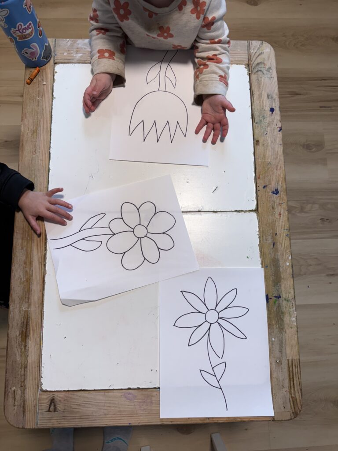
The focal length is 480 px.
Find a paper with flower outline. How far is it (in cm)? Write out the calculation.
Position in the image: (210, 327)
Edge pixels: (208, 277), (226, 410)
Size in pixels = √((226 − 208)² + (410 − 277)²) = 134 px
Real size ≈ 27.1 cm
Distance = focal length × real size ÷ size in pixels = 480 × 27.1 ÷ 134 = 97.1 cm
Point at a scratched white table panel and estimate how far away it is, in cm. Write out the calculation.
Position in the image: (131, 315)
Edge pixels: (41, 385), (256, 219)
Size in pixels = √((256 − 41)² + (385 − 219)²) = 272 px
Real size ≈ 53.9 cm
Distance = focal length × real size ÷ size in pixels = 480 × 53.9 ÷ 272 = 95.1 cm
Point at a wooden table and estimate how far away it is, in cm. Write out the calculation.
Position in the image: (34, 259)
Edge pixels: (48, 426), (272, 50)
Size in pixels = √((272 − 48)² + (426 − 50)²) = 438 px
Real size ≈ 89.2 cm
Distance = focal length × real size ÷ size in pixels = 480 × 89.2 ÷ 438 = 97.8 cm
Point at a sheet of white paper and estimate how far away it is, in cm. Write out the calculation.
Position in the image: (120, 242)
Edge pixels: (55, 271), (181, 213)
Size in pixels = √((181 − 55)² + (271 − 213)²) = 139 px
Real size ≈ 28.6 cm
Distance = focal length × real size ÷ size in pixels = 480 × 28.6 ÷ 139 = 98.8 cm
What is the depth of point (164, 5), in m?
0.97
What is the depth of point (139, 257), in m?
0.99
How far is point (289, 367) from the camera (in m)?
0.96
